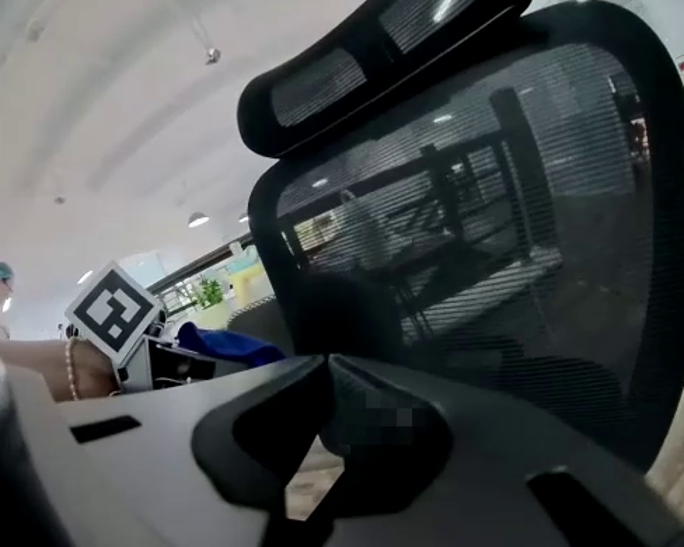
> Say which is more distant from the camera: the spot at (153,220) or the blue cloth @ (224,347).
Between the blue cloth @ (224,347) and the spot at (153,220), the one that lies farther from the camera is the spot at (153,220).
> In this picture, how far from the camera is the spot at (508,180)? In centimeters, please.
In this image, the depth of the spot at (508,180) is roughly 13.9 centimeters.
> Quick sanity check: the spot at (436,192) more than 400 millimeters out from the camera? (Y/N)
N
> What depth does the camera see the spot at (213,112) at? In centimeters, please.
The distance between the lens and the spot at (213,112) is 271.7 centimeters.
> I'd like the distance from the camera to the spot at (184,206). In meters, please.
The z-distance from the camera to the spot at (184,206) is 4.711 meters.
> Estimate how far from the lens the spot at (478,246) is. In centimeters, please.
Relative to the camera, the spot at (478,246) sits at a depth of 17.0 centimeters.
